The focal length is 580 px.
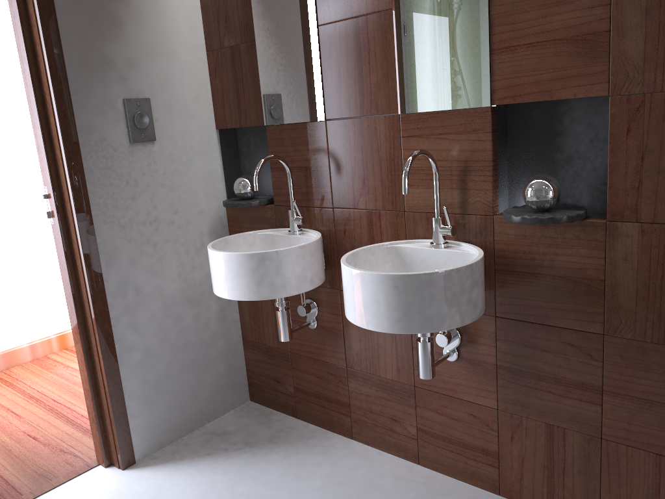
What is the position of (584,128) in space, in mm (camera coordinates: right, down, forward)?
(703, -336, 1608)

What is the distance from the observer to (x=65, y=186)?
204 cm

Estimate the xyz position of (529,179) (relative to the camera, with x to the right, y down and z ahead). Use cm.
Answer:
(55, -19, 159)

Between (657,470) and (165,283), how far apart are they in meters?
1.80

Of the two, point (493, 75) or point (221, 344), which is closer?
point (493, 75)

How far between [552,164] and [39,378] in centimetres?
291

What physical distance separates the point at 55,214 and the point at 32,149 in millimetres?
1620

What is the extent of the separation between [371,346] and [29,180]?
244cm

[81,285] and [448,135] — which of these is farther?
[81,285]

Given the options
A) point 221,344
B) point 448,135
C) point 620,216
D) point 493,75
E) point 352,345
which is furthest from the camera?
point 221,344

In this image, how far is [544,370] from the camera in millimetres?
1722

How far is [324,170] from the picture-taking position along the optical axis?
6.95 feet

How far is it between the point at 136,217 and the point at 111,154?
256 millimetres

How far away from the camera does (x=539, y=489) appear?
5.98ft

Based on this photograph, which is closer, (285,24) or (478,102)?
(478,102)

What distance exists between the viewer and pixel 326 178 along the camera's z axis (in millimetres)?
2117

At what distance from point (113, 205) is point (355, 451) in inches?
52.0

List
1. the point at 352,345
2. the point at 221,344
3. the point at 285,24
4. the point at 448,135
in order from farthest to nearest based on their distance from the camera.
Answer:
the point at 221,344
the point at 352,345
the point at 285,24
the point at 448,135

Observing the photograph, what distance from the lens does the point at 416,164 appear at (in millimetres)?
1853

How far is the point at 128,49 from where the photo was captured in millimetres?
2140

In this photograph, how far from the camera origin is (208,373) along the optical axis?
8.35ft

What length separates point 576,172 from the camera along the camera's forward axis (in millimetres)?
1649

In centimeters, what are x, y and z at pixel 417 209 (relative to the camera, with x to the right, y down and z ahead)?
(28, -13, 189)
